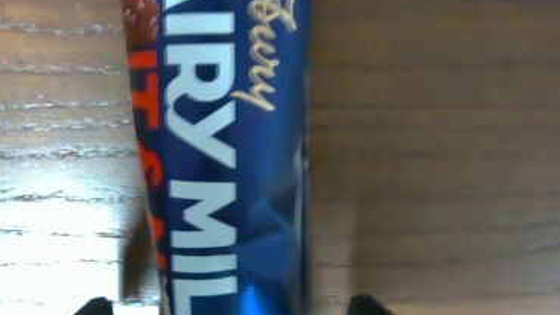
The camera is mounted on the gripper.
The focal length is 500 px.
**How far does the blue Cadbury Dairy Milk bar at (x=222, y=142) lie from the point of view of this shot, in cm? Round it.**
7

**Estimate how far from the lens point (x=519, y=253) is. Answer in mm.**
106

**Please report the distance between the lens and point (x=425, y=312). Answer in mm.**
109

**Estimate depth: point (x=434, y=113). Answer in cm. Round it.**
10

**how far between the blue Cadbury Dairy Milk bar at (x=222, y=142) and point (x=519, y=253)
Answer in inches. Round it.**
3

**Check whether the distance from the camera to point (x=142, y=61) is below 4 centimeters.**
no

